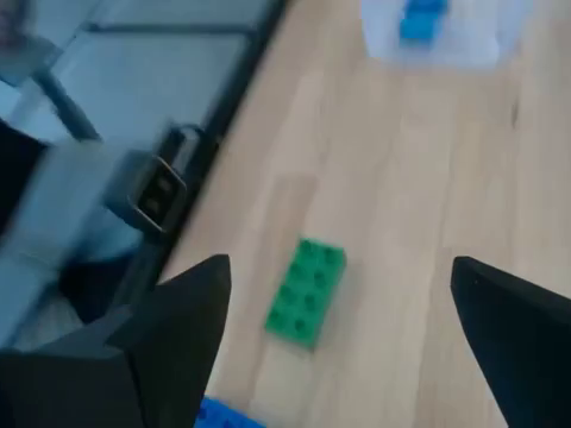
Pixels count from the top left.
Suppose the green block at 317,268 is moved to where the blue block at 221,411 now sits. Which way does it go in the image, left or right?
Answer:
Left
Suppose the robot is aiming for the green block at 317,268 but is positioned above the blue block at 221,411 by mistake. To fix this, should it move left or right?
Answer:
Right
A caption banner slides in from one edge of the photo. From which edge, bottom or top, must it come to cover the green block at 317,268 before the blue block at 221,411?
Answer:
Top
